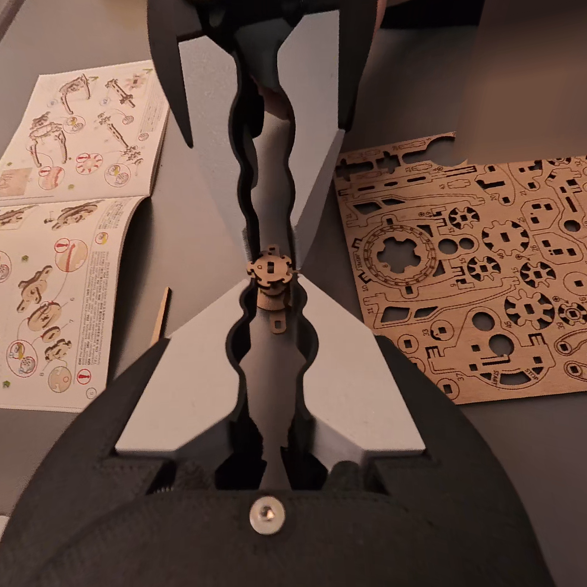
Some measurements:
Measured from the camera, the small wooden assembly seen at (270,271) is 152 mm away.
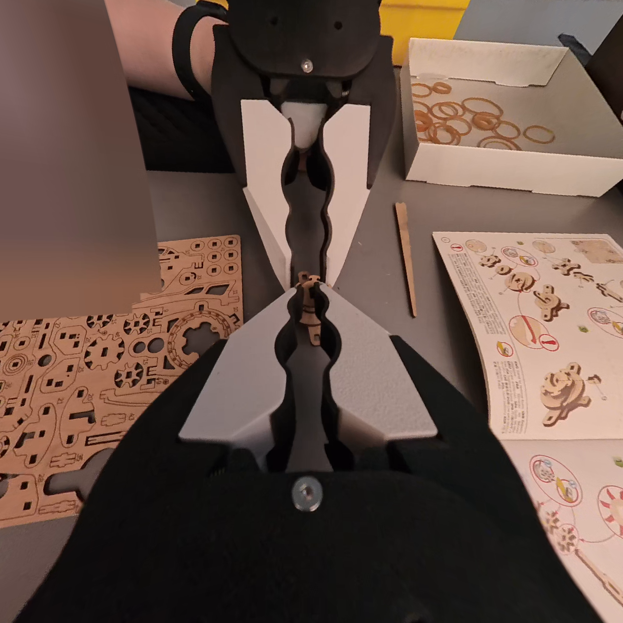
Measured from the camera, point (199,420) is 68 mm away.
